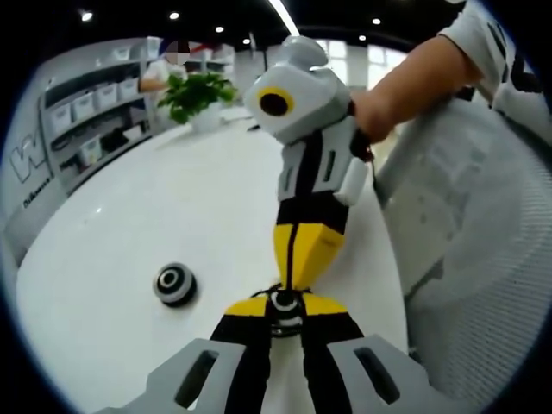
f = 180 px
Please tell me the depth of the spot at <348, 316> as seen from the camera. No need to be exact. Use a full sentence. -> The depth of the spot at <348, 316> is 7 cm.
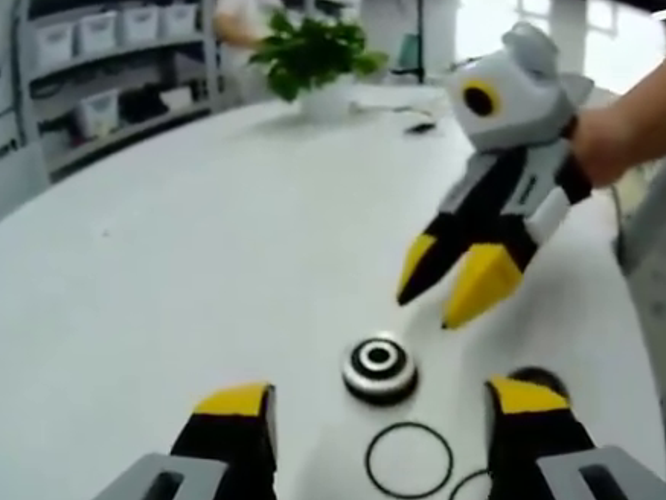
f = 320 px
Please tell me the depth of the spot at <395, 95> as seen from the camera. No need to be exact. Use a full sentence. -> The depth of the spot at <395, 95> is 121 cm.
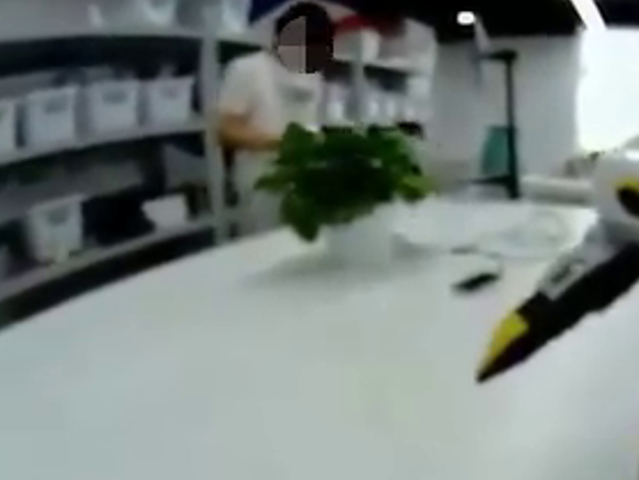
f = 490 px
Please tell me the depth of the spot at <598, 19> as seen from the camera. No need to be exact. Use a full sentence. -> The depth of the spot at <598, 19> is 407 cm.
